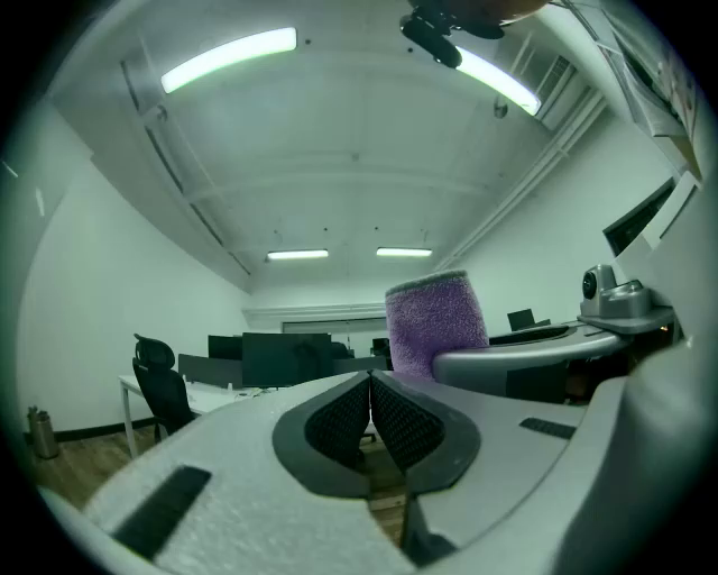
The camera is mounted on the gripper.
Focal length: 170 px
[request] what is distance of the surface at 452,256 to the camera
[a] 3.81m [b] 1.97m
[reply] a
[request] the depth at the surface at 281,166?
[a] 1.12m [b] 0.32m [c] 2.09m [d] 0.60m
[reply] c
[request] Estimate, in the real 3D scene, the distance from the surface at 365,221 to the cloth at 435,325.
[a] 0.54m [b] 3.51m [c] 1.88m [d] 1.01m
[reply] b
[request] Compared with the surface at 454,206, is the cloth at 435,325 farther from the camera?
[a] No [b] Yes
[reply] a
